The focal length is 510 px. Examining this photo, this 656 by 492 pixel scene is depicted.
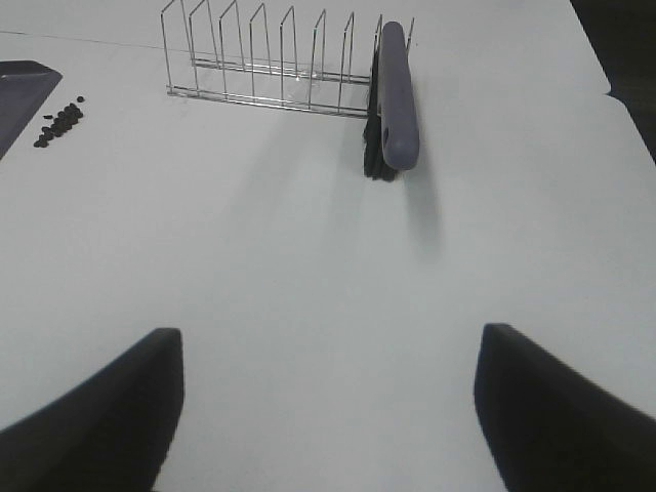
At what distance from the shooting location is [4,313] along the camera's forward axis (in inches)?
16.75

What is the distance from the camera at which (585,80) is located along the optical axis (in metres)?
0.732

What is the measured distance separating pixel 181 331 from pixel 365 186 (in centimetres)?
24.7

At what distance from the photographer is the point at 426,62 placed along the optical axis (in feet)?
2.494

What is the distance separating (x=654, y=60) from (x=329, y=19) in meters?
1.906

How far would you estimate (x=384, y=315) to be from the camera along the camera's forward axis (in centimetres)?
43.8

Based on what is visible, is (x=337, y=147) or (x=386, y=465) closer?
(x=386, y=465)

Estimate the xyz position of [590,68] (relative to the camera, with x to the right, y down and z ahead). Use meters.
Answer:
(0.384, -0.234, 0.757)

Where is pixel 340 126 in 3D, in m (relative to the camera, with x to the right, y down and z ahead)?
(0.016, -0.126, 0.635)

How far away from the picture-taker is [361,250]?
48.9 cm

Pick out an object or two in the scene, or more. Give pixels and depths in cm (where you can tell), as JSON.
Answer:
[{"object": "brush", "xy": [395, 91], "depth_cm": 45.3}, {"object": "wire rack", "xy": [267, 62]}]

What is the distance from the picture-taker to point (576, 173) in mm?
582

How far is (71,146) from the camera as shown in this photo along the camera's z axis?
0.588 meters

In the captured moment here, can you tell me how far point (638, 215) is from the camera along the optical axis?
0.535m

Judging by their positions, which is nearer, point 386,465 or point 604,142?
point 386,465

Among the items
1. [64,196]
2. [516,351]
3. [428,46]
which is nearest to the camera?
[516,351]

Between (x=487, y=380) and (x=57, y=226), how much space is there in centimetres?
48.6

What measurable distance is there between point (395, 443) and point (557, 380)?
0.298 meters
